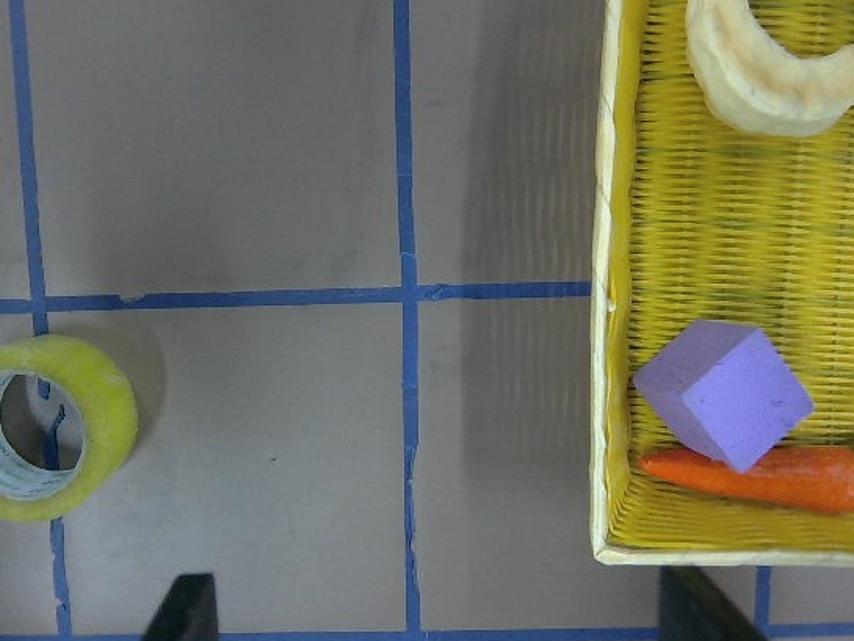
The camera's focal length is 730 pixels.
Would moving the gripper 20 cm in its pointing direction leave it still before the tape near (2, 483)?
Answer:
yep
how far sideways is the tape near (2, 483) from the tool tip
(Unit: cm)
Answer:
left by 25 cm
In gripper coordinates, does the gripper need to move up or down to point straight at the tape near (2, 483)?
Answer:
down
